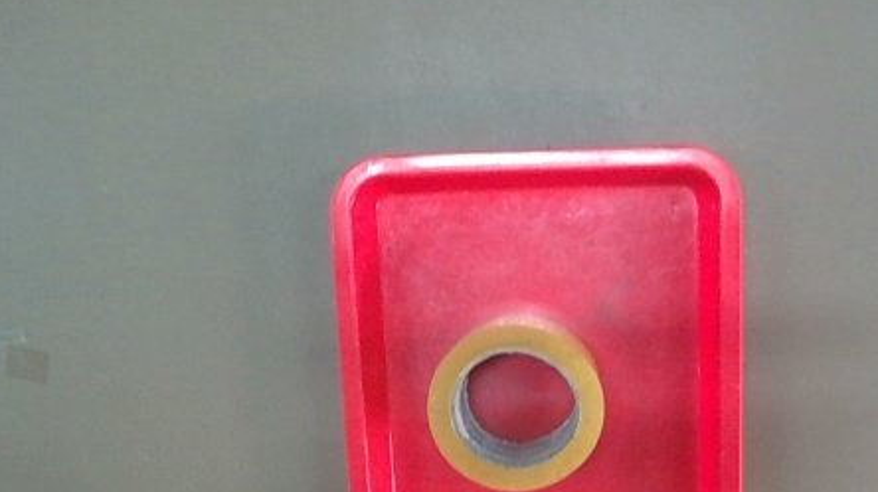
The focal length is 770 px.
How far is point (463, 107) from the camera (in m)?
0.51
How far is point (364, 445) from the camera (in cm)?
52.2
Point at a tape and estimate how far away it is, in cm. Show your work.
Location: (491, 461)
Opposite edges: (433, 436), (596, 375)
Apparent span = √((596 - 433)² + (436 - 375)²) = 174 px
Physical span ≈ 11.3 cm
Distance = focal length × physical span / apparent span = 770 × 11.3 / 174 = 50.0 cm
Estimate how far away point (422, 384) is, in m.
0.54
